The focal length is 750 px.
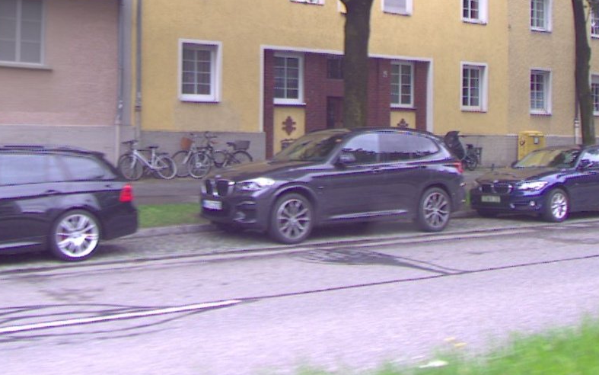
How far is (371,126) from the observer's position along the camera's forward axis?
25113mm

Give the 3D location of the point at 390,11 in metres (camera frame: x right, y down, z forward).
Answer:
(3.04, -5.64, 24.97)

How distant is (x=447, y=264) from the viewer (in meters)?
8.99

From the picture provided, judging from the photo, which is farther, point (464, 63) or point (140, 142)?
point (464, 63)

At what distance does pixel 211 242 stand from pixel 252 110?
1192 centimetres

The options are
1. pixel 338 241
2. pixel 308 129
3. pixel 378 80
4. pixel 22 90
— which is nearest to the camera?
pixel 338 241

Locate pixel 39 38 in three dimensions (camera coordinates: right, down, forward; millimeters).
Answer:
(-6677, -3643, 18551)

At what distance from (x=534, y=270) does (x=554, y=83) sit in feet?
75.9

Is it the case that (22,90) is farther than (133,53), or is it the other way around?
(133,53)

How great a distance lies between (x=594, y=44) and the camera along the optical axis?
31372mm

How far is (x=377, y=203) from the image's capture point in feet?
39.6

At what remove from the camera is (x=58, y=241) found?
29.8ft

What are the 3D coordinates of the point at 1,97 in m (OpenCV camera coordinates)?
(-7.37, -2.12, 17.92)

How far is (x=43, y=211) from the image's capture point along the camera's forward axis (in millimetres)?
9106

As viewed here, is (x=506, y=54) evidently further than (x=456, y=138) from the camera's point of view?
Yes

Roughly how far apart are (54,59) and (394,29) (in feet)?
38.3

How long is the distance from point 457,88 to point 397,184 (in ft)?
51.7

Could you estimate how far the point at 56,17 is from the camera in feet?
60.8

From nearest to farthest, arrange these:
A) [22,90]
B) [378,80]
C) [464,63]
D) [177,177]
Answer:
[22,90]
[177,177]
[378,80]
[464,63]

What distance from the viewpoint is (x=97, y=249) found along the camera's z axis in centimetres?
981

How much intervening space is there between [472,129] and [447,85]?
1879 millimetres

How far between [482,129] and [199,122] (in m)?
11.5

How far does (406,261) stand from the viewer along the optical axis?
9111 mm
